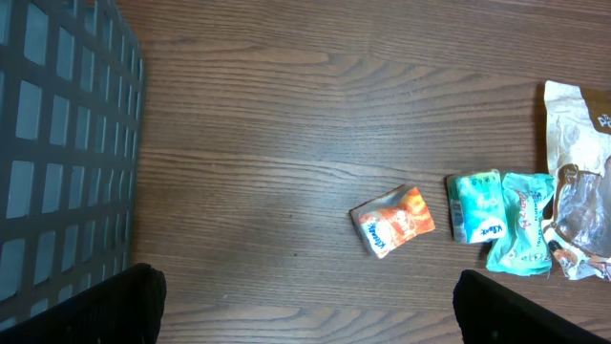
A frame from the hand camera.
Say whether the arm needs to shift left or right to align with the small orange packet located at 393,218.

I'm going with right.

How far away is the grey plastic basket located at 71,53 from the hand's fingertips?

The fingertips are 18.2 cm from the grey plastic basket located at 71,53.

Tell me whether the jaws would still fall short of the small orange packet located at 393,218 once pushed 10 cm along their axis. Write 1 for yes and 0 for no.

1

